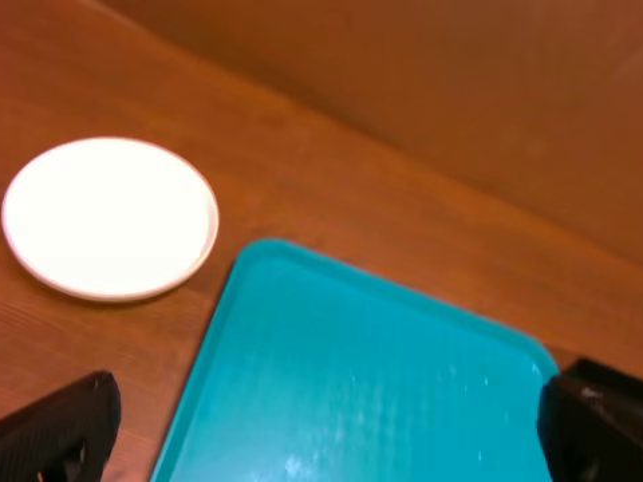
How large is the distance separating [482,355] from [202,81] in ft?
1.722

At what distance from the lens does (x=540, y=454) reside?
46.4 centimetres

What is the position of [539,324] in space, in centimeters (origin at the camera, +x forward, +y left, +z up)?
(59.0, -30.0, -11.5)

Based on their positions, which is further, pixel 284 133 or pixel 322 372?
pixel 284 133

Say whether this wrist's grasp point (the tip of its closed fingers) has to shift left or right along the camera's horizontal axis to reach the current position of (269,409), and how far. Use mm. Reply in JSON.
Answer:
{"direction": "left", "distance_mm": 47}

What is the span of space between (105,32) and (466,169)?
1.882ft

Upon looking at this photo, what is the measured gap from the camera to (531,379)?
1.713 ft

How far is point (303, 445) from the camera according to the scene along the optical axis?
0.379 meters

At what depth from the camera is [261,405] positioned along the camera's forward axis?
386mm

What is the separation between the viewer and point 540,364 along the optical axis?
0.533 metres

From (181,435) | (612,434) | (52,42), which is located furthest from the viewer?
(52,42)

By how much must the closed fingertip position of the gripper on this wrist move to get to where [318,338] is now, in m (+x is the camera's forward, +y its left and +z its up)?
(0.352, 0.004, -0.066)

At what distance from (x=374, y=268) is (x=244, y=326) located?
0.186 metres

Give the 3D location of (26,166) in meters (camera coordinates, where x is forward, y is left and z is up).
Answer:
(0.401, 0.271, 0.068)

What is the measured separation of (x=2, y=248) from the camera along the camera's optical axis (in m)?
0.384

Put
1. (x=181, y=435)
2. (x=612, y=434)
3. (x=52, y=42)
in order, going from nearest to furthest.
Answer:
(x=612, y=434) → (x=181, y=435) → (x=52, y=42)

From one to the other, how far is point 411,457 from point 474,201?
1.419 feet

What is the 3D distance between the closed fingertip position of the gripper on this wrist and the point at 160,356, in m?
0.325

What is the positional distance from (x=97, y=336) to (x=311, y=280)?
0.711 feet

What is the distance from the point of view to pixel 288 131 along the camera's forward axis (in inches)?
24.73

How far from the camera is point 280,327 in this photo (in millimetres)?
438

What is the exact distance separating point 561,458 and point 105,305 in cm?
38.7

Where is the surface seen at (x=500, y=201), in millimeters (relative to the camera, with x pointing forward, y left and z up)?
(732, -304, 67)

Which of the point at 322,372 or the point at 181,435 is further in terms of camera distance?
the point at 322,372

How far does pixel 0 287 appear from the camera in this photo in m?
0.365

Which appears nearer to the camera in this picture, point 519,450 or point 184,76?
point 519,450

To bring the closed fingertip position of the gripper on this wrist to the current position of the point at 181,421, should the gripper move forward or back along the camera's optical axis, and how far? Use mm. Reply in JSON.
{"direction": "forward", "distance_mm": 255}
